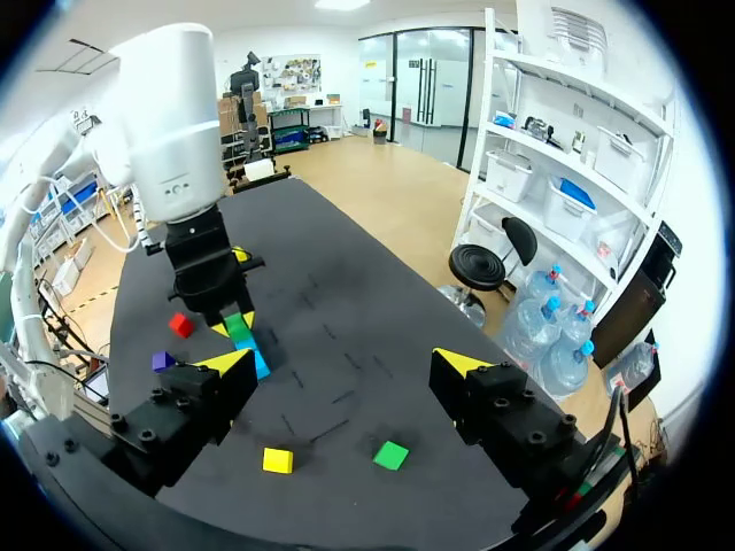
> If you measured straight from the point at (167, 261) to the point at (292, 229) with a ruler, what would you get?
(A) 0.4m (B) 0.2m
(A)
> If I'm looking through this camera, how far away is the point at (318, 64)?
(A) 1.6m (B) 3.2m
(B)
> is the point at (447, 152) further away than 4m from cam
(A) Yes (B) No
(B)
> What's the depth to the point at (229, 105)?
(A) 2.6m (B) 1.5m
(A)
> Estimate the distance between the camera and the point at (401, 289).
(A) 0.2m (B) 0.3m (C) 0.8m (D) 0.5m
(D)
